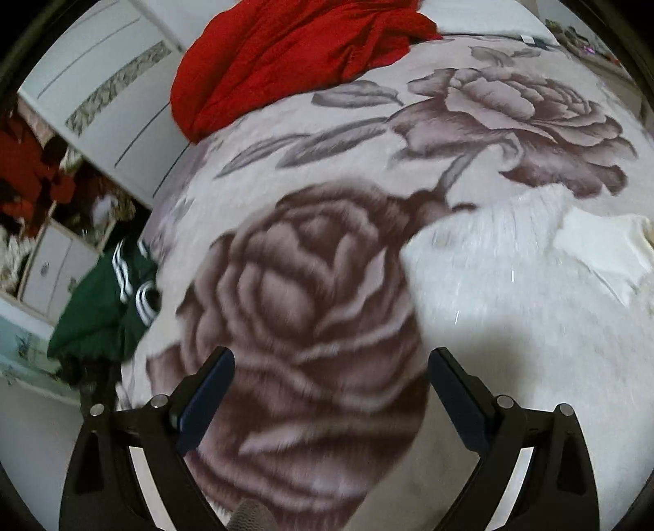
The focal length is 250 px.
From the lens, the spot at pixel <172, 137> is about 102 cm away.
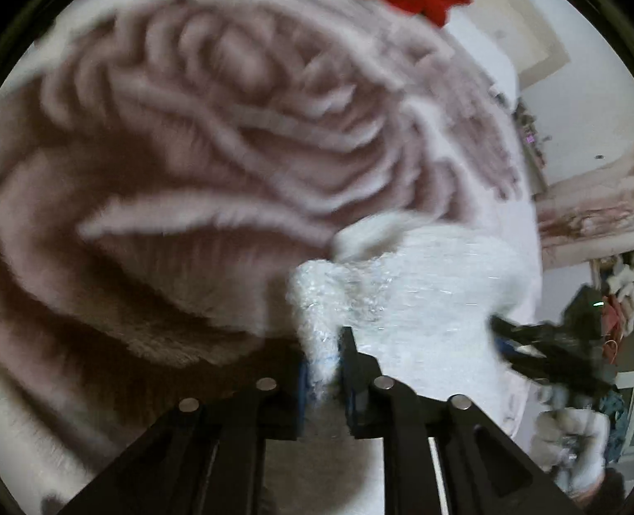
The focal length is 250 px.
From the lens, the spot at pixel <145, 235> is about 10 cm away.
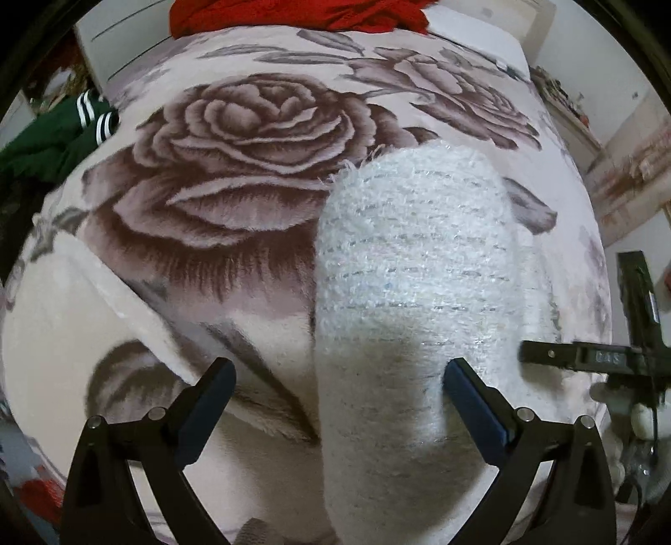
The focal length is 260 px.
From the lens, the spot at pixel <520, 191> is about 31 cm away.
